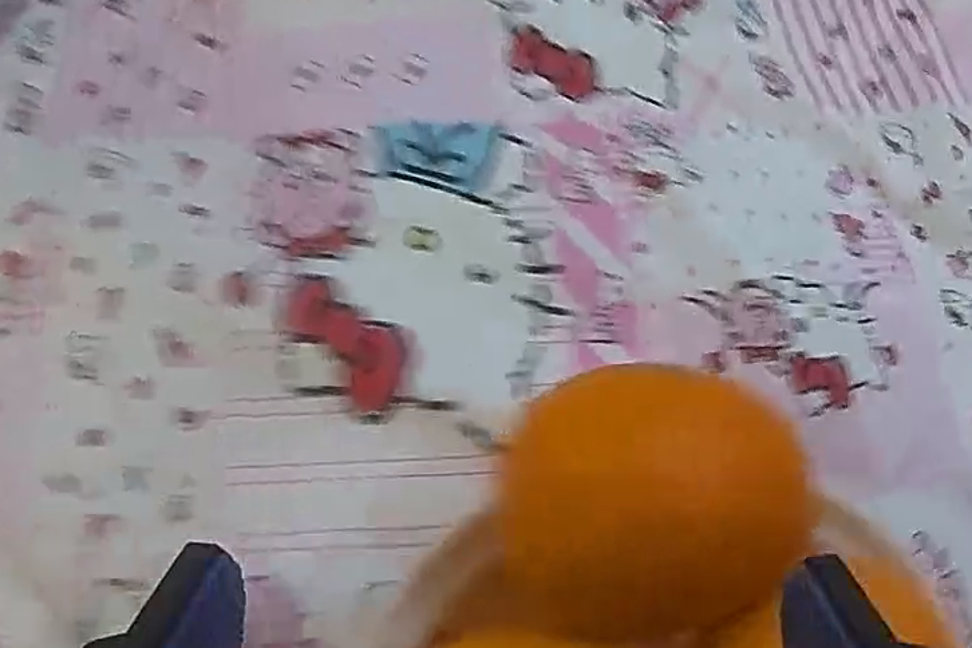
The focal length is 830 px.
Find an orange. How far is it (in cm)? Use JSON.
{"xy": [656, 504], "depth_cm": 18.0}
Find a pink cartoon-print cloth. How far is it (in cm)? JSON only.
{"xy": [917, 39], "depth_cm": 34.5}
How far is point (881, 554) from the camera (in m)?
0.24
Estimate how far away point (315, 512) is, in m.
0.25
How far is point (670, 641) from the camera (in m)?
0.20
